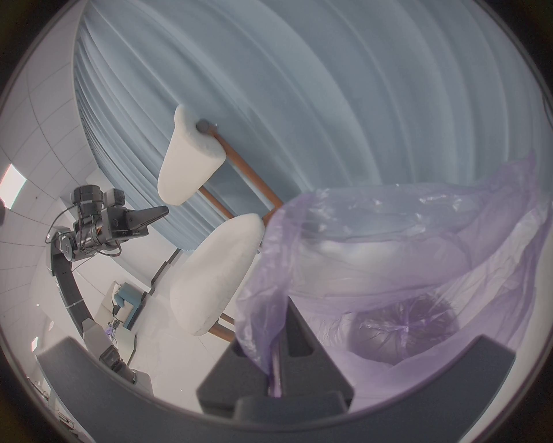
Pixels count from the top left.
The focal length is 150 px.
Prompt: Judge whether the spot at 319,167 lies more than 90 centimeters away from the camera.
Response: Nope.

Prompt: Judge whether the spot at 236,144 lies more than 90 centimeters away from the camera.
Response: Nope.

Prompt: Judge whether the spot at 296,126 lies more than 60 centimeters away from the camera.
Response: Nope.

Prompt: Judge whether the spot at 204,111 lies more than 30 centimeters away from the camera.
Response: Yep.

